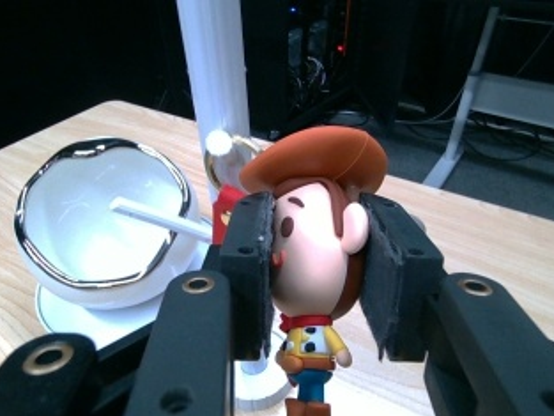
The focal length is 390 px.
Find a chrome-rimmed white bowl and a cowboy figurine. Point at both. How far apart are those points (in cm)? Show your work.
Chrome-rimmed white bowl: at (105, 259), depth: about 32.8 cm
Cowboy figurine: at (323, 165), depth: about 10.0 cm
Difference across the image: about 17.0 cm
Depth difference = 32.8 - 10.0 = 22.8 cm
Straight-line distance = sqrt(difference across the image^2 + depth difference^2) = sqrt(17.0^2 + 22.8^2) = 28.4 cm
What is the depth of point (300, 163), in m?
0.100
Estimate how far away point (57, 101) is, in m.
1.079
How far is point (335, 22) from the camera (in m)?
1.853
